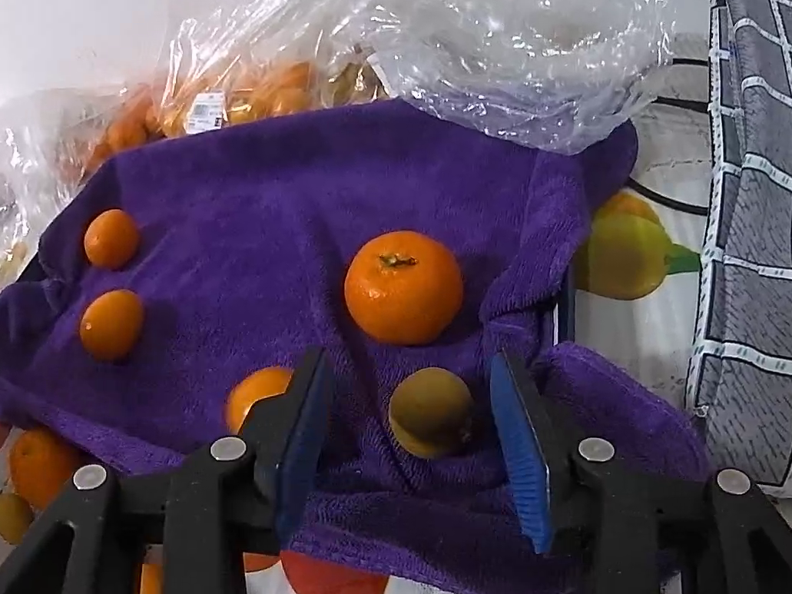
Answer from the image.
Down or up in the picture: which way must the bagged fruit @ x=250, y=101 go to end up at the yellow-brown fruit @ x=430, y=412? Down.
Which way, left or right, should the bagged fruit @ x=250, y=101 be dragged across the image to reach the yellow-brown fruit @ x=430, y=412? Right.
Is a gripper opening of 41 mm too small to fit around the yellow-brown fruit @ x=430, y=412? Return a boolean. False
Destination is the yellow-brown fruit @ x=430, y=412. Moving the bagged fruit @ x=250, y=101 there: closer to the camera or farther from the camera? Closer.
